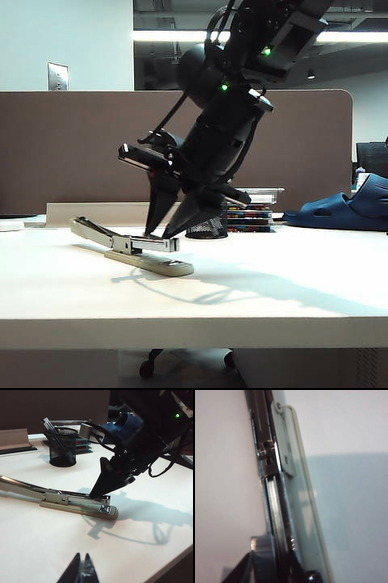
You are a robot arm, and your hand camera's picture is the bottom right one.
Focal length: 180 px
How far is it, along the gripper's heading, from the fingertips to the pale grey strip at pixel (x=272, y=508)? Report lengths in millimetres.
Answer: about 23 millimeters
